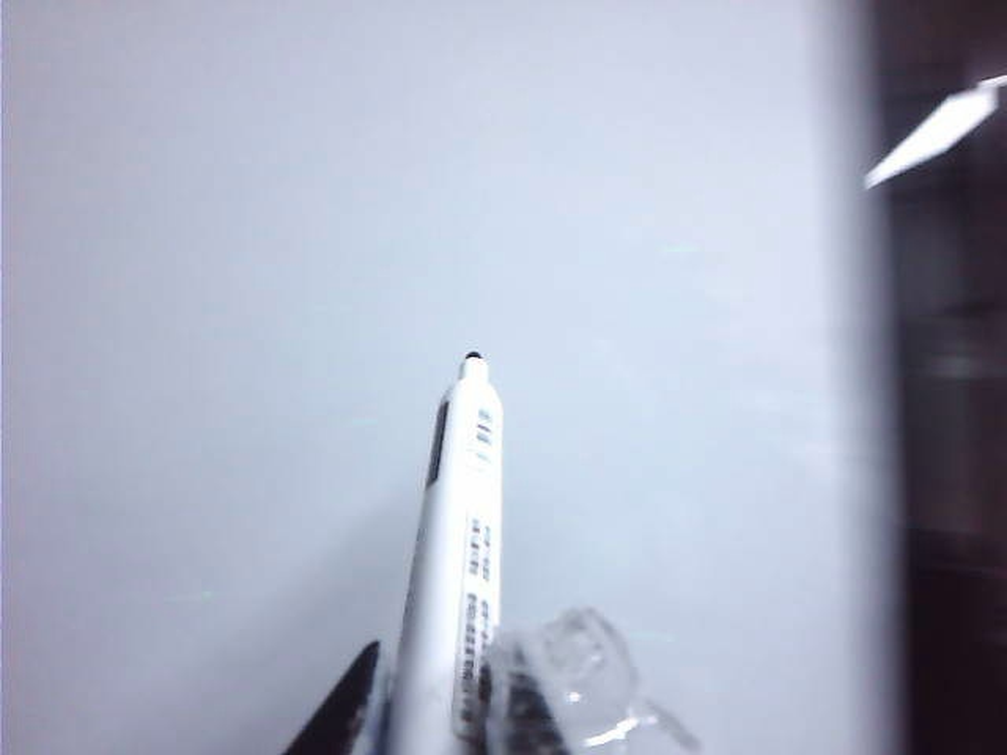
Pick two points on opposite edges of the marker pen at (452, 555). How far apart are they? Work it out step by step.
Real size ≈ 1.4 cm
Edges: (416, 551), (498, 562)
Apparent size = sqrt((498 - 416)^2 + (562 - 551)^2) = 83 px
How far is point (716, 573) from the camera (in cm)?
27.6
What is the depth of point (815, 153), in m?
0.294
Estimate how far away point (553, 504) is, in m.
0.291
